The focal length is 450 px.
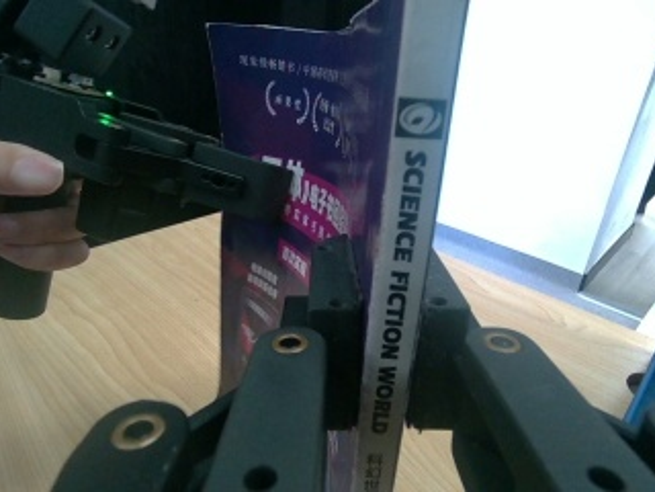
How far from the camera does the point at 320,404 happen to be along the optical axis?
0.058 m

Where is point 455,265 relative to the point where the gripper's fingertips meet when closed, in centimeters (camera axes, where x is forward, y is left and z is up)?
(43.5, -14.8, -1.8)

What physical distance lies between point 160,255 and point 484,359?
52.0 centimetres

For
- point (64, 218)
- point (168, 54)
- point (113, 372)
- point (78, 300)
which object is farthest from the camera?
point (168, 54)

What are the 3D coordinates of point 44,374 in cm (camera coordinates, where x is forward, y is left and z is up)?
(35.1, 22.4, -10.1)

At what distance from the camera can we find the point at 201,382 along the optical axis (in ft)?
1.150

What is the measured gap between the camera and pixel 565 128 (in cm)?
158.0

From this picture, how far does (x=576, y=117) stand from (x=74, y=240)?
172.3cm

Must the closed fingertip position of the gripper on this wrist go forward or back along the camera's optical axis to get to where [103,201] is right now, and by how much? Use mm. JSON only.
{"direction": "forward", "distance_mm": 81}

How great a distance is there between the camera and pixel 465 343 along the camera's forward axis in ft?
0.240

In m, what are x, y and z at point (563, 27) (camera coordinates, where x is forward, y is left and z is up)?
(1.504, -0.809, 0.746)

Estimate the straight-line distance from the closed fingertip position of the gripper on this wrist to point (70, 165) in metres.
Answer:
0.132

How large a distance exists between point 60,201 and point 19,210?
0.016 meters

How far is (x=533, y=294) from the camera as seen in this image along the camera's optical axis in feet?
1.618

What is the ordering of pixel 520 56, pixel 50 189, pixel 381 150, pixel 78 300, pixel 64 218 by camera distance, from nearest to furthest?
pixel 381 150 → pixel 50 189 → pixel 64 218 → pixel 78 300 → pixel 520 56

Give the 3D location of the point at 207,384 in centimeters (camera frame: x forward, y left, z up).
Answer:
(34.9, 9.4, -10.8)

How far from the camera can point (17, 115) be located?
170mm

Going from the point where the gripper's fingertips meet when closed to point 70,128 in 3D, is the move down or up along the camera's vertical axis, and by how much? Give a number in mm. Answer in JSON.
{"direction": "up", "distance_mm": 52}

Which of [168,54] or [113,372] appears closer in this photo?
[113,372]

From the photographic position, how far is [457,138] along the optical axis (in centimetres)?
187.6

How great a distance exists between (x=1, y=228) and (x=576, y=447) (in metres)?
0.218

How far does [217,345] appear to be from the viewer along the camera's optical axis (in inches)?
15.43

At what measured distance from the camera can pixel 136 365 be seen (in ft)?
1.197

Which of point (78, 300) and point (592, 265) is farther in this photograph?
point (592, 265)

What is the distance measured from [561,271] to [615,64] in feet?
2.461

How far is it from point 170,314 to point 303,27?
1308 mm

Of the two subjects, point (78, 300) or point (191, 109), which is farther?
point (191, 109)
